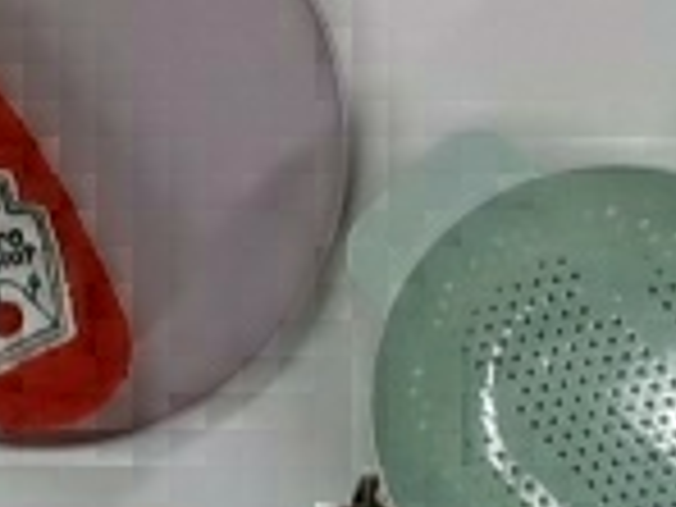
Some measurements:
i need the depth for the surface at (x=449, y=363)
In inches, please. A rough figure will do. 20 inches
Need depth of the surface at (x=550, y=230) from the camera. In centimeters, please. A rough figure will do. 52 centimeters
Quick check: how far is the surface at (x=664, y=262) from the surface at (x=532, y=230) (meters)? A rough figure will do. 0.05 meters
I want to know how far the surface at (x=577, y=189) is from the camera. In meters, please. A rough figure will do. 0.52 meters
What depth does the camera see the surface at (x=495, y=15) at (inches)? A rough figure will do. 23 inches
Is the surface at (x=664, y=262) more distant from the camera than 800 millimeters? no
